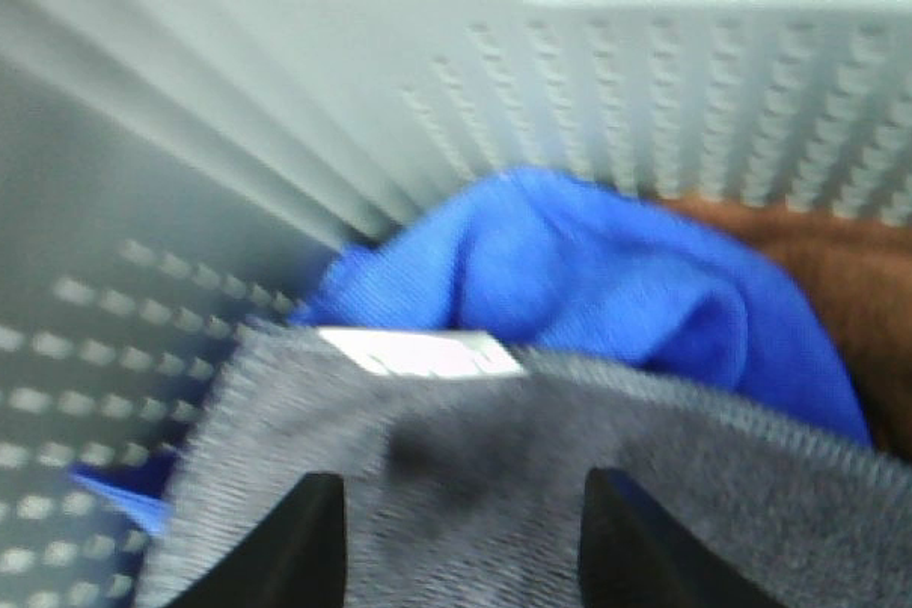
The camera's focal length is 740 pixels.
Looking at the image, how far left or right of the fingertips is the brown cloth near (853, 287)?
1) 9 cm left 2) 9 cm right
2
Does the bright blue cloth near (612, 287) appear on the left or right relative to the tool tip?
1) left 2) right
2
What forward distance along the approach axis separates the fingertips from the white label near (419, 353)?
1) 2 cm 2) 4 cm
2
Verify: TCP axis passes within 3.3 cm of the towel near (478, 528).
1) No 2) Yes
2
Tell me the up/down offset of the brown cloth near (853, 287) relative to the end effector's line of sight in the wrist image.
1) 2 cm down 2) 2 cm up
2
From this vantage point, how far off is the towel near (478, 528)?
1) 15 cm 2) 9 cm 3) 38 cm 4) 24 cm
1
